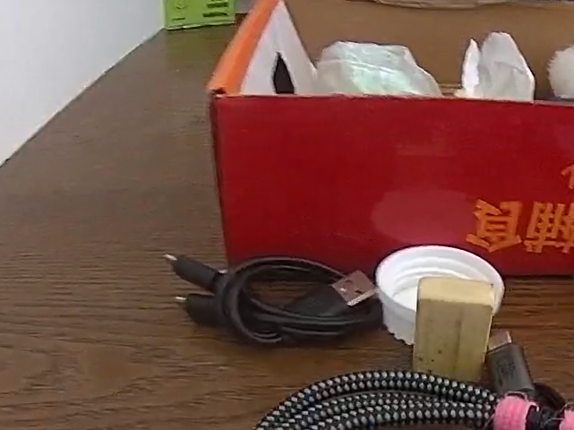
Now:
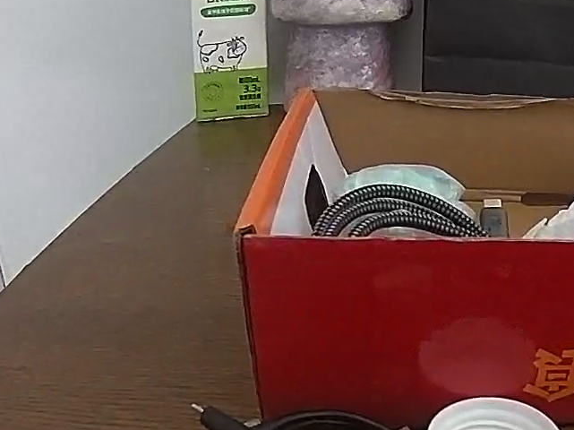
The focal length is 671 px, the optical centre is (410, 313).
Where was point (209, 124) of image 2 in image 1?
[177, 32]
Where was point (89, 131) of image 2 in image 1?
[59, 44]
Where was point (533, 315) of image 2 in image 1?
[473, 168]
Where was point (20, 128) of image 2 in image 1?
out of view
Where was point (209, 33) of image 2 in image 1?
out of view
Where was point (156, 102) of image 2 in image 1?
[124, 14]
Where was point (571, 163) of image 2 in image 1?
hidden
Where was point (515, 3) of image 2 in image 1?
out of view
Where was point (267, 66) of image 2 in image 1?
out of view
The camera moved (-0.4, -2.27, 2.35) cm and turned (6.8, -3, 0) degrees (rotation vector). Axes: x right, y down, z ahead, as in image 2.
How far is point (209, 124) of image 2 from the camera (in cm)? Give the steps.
Same point in image 1: (177, 32)
Lens distortion: too large to triangulate
Depth: about 60.3 cm
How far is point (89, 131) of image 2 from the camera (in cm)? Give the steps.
Same point in image 1: (59, 44)
Lens distortion: too large to triangulate
Depth: about 71.9 cm
